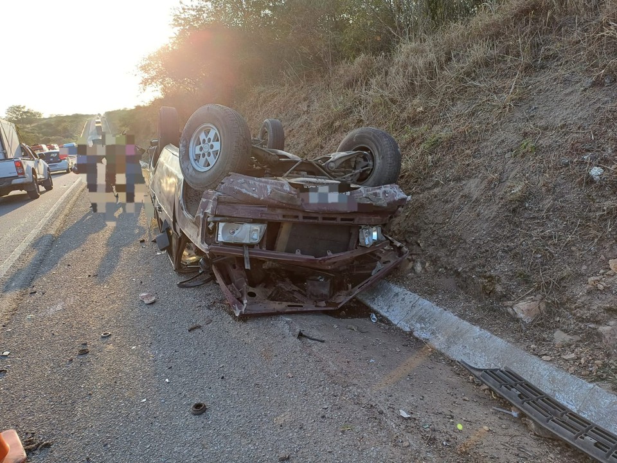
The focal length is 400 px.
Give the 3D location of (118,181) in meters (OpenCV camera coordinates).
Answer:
(-3.65, -0.97, 7.61)

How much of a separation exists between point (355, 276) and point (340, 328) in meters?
0.65

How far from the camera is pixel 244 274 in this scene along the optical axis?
3.74m

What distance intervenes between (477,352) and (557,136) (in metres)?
2.64

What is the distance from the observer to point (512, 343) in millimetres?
3188

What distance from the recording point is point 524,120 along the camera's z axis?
4773 millimetres

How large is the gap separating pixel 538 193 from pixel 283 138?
3384 mm

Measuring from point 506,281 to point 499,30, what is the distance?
437 centimetres

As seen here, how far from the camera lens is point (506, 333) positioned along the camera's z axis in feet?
10.9

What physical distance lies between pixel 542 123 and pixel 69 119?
270 ft

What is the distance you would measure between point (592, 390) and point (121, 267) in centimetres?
497

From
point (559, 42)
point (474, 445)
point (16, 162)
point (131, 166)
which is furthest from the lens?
point (16, 162)

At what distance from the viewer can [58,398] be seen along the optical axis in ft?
8.33

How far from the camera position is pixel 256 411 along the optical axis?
95.7 inches

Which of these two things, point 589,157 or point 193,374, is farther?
point 589,157

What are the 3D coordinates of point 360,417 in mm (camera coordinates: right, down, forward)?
(312, 1110, 2361)

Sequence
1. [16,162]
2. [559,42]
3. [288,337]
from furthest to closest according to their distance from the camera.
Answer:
1. [16,162]
2. [559,42]
3. [288,337]

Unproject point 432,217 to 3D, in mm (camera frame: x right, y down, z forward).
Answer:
(1476, -173, 4723)

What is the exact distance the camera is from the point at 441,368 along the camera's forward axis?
3.16m

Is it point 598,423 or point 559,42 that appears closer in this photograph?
point 598,423

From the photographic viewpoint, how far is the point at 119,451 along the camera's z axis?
2.12m

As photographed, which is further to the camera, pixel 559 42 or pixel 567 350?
pixel 559 42

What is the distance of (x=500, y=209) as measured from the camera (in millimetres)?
4164
